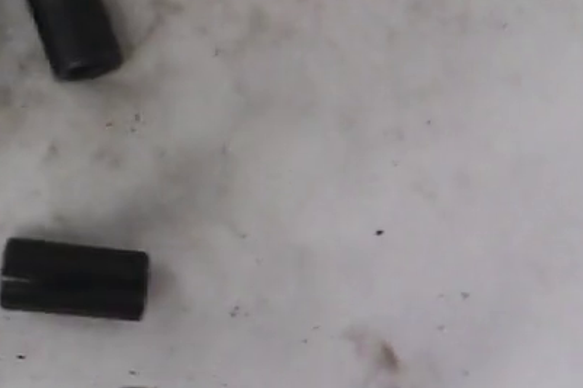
> how wide would u say the black sleeve is
0.7 inches
> The length of the black sleeve is what?
1.3 inches
> Which one is closer to the lens, the black sleeve or the white cloth, in this image?
the black sleeve
